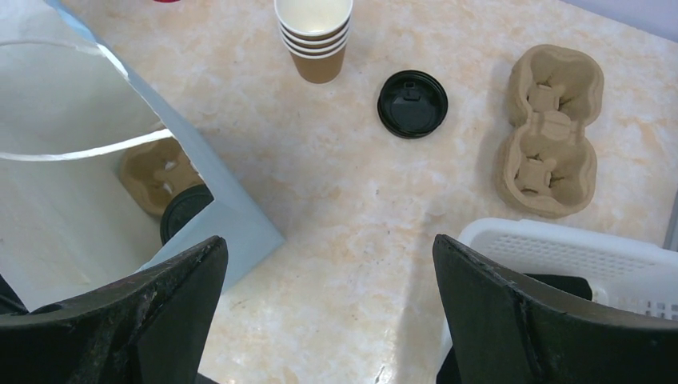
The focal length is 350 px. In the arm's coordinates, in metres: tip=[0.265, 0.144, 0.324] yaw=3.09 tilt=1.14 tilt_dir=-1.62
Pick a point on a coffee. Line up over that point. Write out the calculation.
Coffee: pixel (185, 210)
Spot straight below the gripper: (333, 273)
Gap right in the picture ≈ -0.146 m
Gap up in the picture ≈ 0.056 m
Picture right, in the arm's axes = (cos(yaw), sin(yaw)) = (cos(3.09), sin(3.09)) = (-0.999, 0.052)
Picture up, in the arm's axes = (-sin(yaw), cos(yaw)) = (-0.052, -0.999)
Move = gap right × picture right + gap up × picture up = -0.146 × (-0.999, 0.052) + 0.056 × (-0.052, -0.999) = (0.143, -0.064) m
New position = tip + move = (0.265, 0.144) + (0.143, -0.064) = (0.408, 0.080) m
Length of the move = √(0.143² + (-0.064)²) = 0.157 m
Lined up to begin with (within 0.02 m)? 0.157 ≥ 0.02, so no
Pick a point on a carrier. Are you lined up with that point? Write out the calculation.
Carrier: pixel (155, 180)
Spot straight below the gripper: (333, 273)
Gap right in the picture ≈ -0.243 m
Gap up in the picture ≈ 0.122 m
Picture right, in the arm's axes = (cos(yaw), sin(yaw)) = (cos(3.09), sin(3.09)) = (-0.999, 0.052)
Picture up, in the arm's axes = (-sin(yaw), cos(yaw)) = (-0.052, -0.999)
Move = gap right × picture right + gap up × picture up = -0.243 × (-0.999, 0.052) + 0.122 × (-0.052, -0.999) = (0.236, -0.135) m
New position = tip + move = (0.265, 0.144) + (0.236, -0.135) = (0.501, 0.009) m
Length of the move = √(0.236² + (-0.135)²) = 0.272 m
Lined up (within 0.02 m)? 0.272 ≥ 0.02, so no
